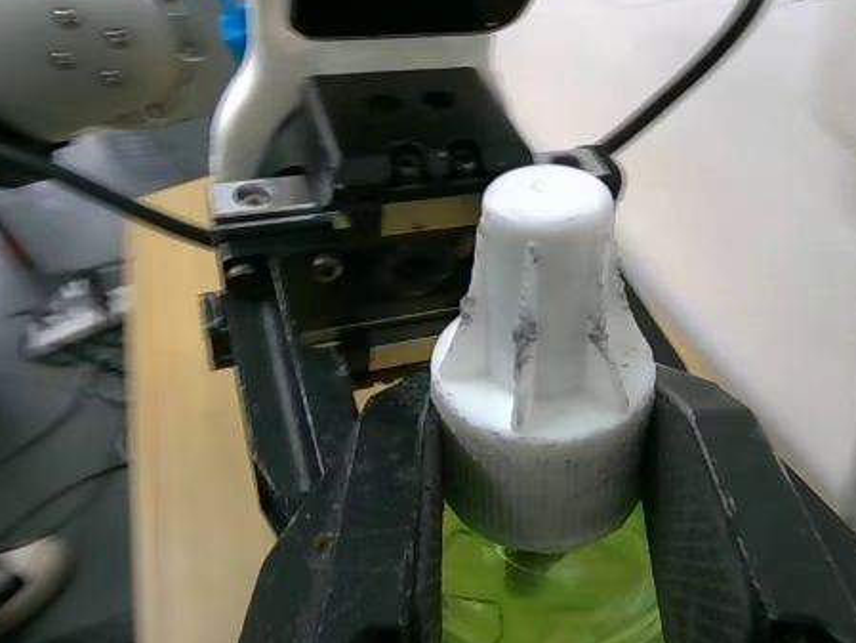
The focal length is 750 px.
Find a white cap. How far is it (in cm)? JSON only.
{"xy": [542, 371], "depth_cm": 7.8}
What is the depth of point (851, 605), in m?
0.060
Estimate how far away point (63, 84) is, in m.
0.195
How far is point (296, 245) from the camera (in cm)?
12.9
